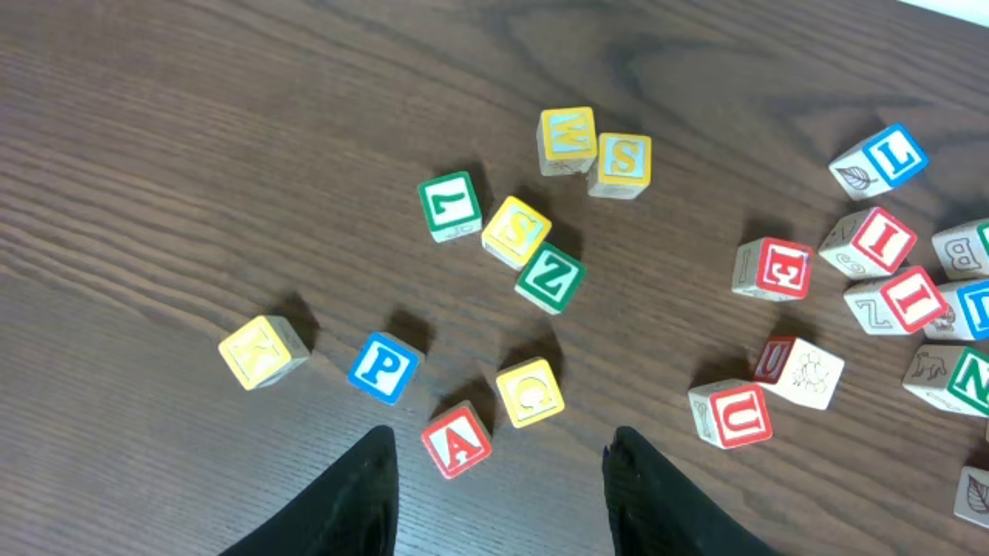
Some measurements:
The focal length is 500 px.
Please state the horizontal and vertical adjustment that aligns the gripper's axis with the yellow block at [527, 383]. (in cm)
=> 1.6 centimetres right, 9.9 centimetres down
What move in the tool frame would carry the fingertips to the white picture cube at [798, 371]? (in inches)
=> 6.5 inches right, 3.7 inches down, 6.1 inches forward
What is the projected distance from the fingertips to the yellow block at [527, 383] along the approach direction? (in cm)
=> 14.9 centimetres
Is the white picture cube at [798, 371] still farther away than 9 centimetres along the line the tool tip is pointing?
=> yes
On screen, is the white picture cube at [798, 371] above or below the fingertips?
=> above
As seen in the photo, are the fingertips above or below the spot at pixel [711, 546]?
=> above
